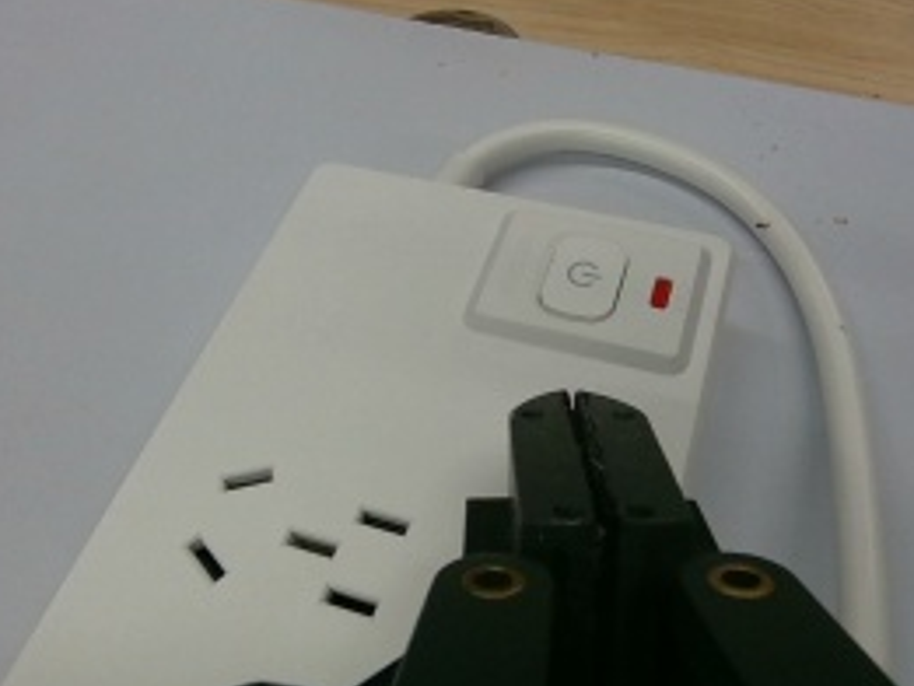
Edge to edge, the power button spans 0.5 inches.
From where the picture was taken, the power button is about 5.3 inches away.
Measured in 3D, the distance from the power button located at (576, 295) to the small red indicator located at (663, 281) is 0.6 inches.
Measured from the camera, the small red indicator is 5.3 inches away.
